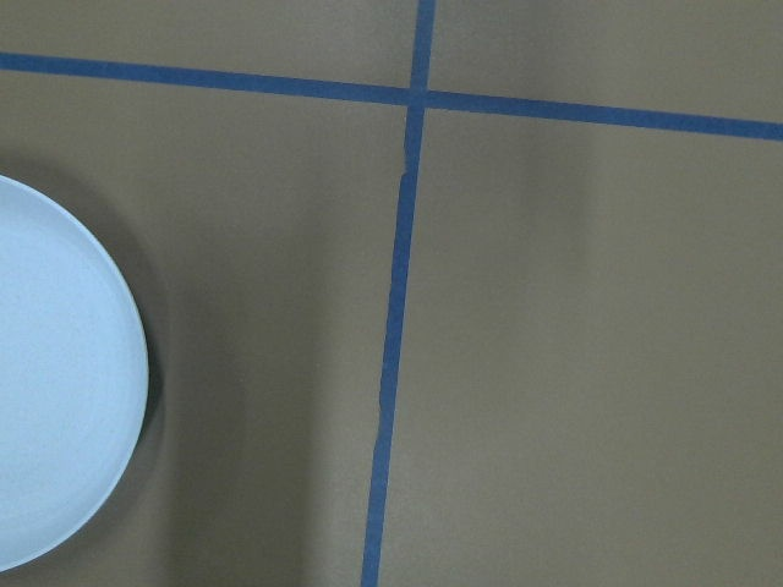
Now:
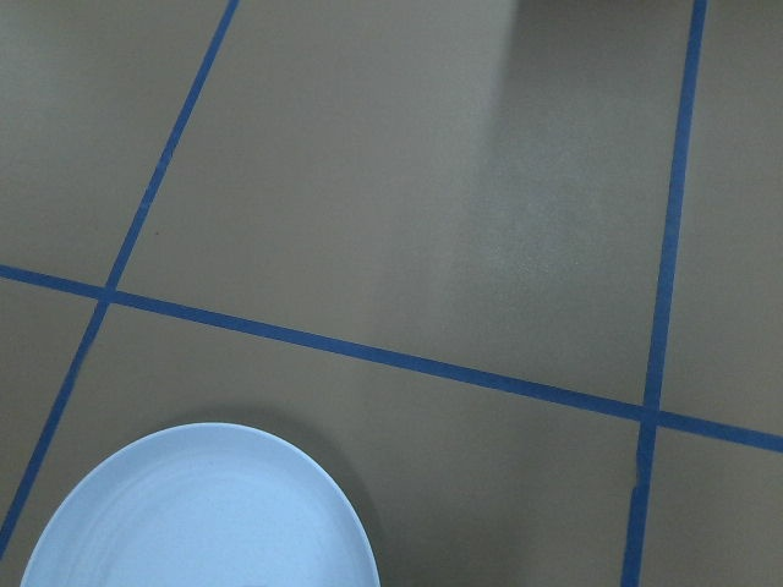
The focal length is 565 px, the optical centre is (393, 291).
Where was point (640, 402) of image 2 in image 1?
[407, 86]
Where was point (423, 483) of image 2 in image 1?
[184, 204]
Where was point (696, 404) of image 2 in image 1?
[465, 78]
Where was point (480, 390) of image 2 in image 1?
[233, 95]
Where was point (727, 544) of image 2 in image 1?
[493, 218]
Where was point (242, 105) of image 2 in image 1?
out of view
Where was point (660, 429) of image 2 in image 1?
[427, 110]
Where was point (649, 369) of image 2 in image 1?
[415, 46]
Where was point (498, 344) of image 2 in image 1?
[248, 37]
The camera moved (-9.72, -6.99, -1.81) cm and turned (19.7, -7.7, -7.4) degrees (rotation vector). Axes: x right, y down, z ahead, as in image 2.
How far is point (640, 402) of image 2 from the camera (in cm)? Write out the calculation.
Same point in image 1: (407, 86)
Lens distortion: small
Corrected for the turn = (407, 86) rotated by (-19.7, 7.7, 7.4) degrees = (494, 295)
Parallax in x = 494 - 640 = -146 px
Pixels from centre = 494 - 393 = 101 px
Depth = (focal length * move right - pixels from centre * move ahead) / parallax = (565 * (-9.72) - 101 * (-1.81)) / (-146) = (-5491.8 - (-182.81)) / (-146) = -5308.99 / (-146) = 36.4 cm
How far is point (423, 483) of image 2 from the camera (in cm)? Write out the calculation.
Same point in image 1: (184, 204)
Lens distortion: small
Corrected for the turn = (184, 204) rotated by (-19.7, 7.7, 7.4) degrees = (267, 379)
Parallax in x = 267 - 423 = -156 px
Pixels from centre = 267 - 393 = -126 px
Depth = (focal length * move right - pixels from centre * move ahead) / parallax = (565 * (-9.72) - (-126) * (-1.81)) / (-156) = (-5491.8 - 228.06) / (-156) = -5719.86 / (-156) = 36.7 cm
